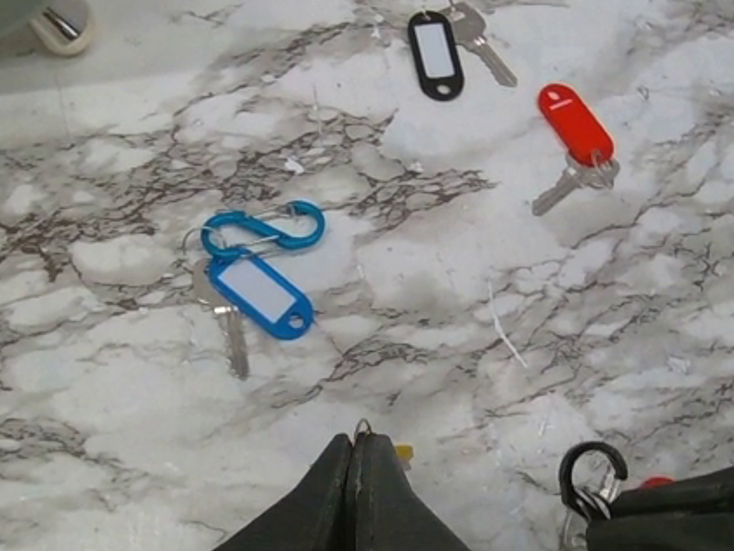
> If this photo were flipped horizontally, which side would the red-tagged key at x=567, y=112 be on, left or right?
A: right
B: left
B: left
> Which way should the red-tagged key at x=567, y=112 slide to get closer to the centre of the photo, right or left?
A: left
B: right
A: left
